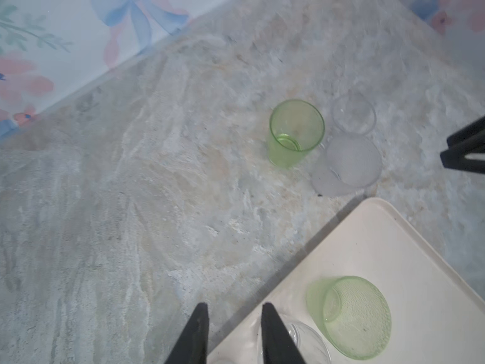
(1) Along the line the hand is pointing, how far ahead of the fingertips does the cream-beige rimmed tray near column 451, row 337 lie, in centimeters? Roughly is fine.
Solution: 11 cm
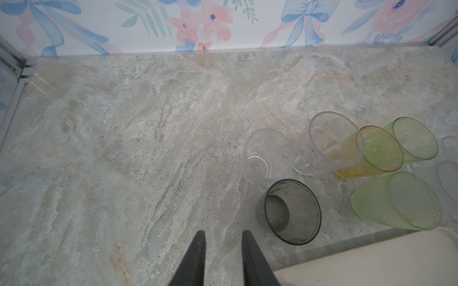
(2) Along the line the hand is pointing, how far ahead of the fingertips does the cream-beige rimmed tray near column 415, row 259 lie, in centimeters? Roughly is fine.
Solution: 9 cm
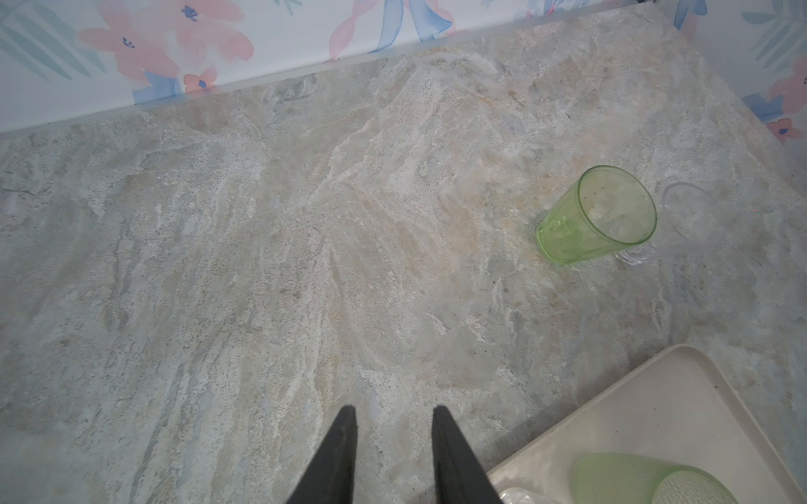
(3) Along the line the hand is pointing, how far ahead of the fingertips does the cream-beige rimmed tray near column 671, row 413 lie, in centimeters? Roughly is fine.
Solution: 12 cm
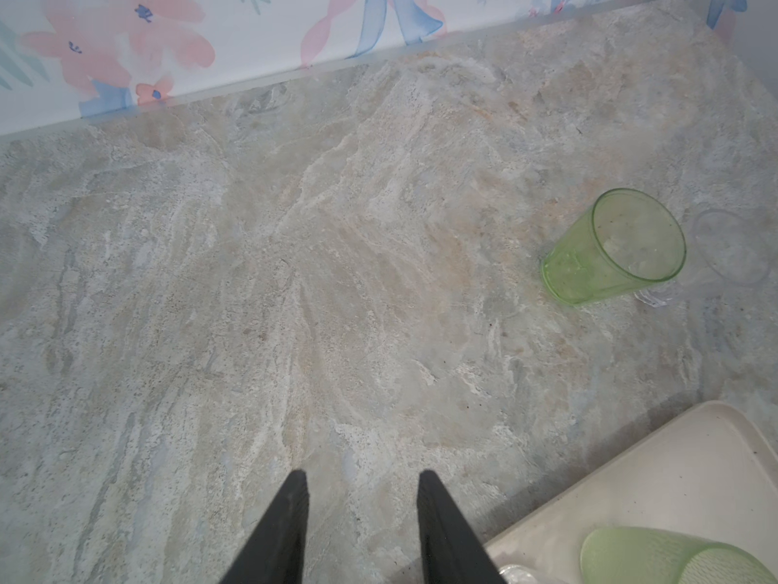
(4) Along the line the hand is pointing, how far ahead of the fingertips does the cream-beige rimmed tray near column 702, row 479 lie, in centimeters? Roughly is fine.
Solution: 11 cm
